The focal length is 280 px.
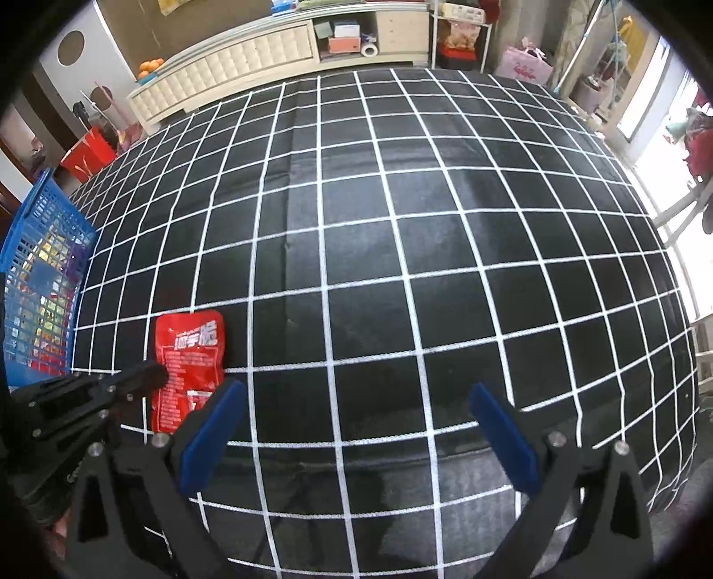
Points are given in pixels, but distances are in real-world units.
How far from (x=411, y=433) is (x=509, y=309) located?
9.5cm

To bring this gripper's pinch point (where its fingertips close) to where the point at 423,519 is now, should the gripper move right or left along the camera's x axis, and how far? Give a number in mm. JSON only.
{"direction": "right", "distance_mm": 36}

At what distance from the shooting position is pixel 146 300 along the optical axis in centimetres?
18.1

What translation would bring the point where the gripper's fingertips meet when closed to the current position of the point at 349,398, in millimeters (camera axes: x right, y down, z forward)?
(-6, 16, 15)

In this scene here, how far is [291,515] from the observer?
0.12 meters

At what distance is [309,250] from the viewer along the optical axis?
179 mm

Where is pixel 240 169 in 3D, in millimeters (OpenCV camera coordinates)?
(-111, -127, 220)

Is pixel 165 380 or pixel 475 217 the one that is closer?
pixel 165 380

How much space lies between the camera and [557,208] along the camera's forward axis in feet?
0.58

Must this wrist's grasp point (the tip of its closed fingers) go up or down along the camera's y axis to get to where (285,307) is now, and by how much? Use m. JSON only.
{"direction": "up", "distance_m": 0.034}

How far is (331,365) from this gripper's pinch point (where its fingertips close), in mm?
28

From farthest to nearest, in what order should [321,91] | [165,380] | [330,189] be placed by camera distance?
1. [321,91]
2. [330,189]
3. [165,380]

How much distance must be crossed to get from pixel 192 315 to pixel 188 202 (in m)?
0.13

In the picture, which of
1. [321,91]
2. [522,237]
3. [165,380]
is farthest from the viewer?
[321,91]

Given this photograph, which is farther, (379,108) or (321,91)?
(321,91)

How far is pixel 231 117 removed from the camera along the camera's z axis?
0.873ft

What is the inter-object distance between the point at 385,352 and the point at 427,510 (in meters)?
0.10

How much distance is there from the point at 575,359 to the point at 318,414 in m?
0.17

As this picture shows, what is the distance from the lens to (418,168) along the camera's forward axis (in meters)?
0.20

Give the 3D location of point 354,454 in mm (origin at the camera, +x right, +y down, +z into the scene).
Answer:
(-1, 83, 133)

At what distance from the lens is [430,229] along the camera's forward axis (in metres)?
0.18

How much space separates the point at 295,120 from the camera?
241 mm

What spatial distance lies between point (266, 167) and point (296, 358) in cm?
17.3

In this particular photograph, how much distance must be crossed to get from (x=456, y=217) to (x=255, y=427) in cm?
19.2

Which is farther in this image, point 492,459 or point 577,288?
point 577,288

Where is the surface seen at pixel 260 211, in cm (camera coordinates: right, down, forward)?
(-7.6, -7.1, 19.7)

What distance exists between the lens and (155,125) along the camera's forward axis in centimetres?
108.3
